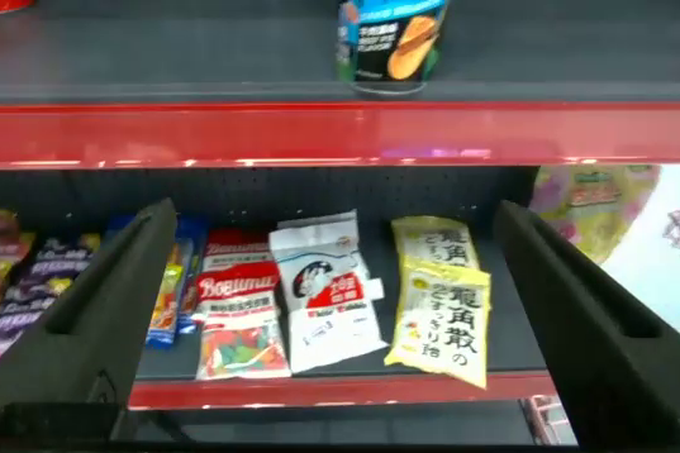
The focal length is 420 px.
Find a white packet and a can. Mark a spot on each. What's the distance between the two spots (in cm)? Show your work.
White packet: pixel (329, 290), depth ≈ 62.1 cm
Can: pixel (391, 37), depth ≈ 24.3 cm
Offset across the image ≈ 20.4 cm
Depth offset = 62.1 - 24.3 = 37.8 cm
Straight-line distance = √(offset across the image² + depth offset²) = √(20.4² + 37.8²) = 43.0 cm
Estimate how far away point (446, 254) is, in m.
0.697
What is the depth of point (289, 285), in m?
0.624
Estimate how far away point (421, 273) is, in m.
0.670
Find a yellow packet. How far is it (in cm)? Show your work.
Location: (445, 304)
Edge pixels: (396, 314), (486, 329)
Apparent size = √((486 - 396)² + (329 - 314)²) = 91 px
Physical size ≈ 12.8 cm
Distance from the camera = focal length × physical size / apparent size = 420 × 12.8 / 91 = 59.1 cm
